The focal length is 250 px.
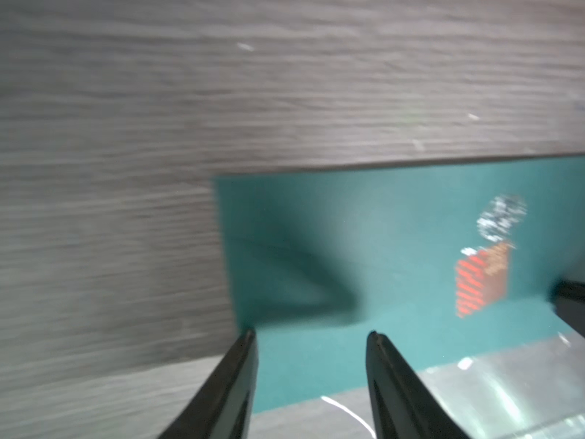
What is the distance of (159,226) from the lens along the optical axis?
0.238ft

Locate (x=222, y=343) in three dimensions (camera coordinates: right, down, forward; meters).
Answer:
(-0.026, 0.044, 0.096)

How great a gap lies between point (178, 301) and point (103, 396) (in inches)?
1.87

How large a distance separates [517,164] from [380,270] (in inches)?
2.48

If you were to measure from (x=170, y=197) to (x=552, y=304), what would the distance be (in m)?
0.195

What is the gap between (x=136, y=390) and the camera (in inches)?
3.81

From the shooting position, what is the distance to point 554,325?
14.0cm

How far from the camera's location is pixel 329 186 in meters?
0.077

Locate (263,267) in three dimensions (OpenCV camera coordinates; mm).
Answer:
(-10, 15, 85)

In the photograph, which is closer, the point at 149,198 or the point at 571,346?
the point at 149,198

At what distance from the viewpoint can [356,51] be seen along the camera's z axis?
6.3cm

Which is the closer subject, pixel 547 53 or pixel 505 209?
pixel 547 53

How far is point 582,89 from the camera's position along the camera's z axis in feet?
0.260

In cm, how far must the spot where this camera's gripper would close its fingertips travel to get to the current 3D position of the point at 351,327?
2.2

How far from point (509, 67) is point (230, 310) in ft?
0.387

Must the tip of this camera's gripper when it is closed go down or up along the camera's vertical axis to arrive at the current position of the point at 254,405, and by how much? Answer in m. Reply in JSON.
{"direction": "down", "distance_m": 0.030}

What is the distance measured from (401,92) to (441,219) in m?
0.048

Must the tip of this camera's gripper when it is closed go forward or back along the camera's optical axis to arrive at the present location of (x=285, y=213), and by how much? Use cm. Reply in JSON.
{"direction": "back", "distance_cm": 1.9}

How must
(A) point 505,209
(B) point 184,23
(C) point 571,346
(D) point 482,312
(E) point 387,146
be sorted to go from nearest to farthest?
1. (B) point 184,23
2. (E) point 387,146
3. (A) point 505,209
4. (D) point 482,312
5. (C) point 571,346

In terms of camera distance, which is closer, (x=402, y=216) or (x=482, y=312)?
(x=402, y=216)

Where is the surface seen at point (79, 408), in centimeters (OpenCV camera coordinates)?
(-7.7, 6.4, 9.5)

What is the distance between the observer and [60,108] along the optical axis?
0.188 ft

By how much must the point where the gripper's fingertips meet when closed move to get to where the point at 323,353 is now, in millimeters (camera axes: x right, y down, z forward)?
(8, 7, 12)

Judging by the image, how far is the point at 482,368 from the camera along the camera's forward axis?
0.145 metres

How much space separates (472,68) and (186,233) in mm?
97

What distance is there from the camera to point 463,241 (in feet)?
0.320

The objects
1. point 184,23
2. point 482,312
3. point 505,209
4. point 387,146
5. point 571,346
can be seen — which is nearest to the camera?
point 184,23
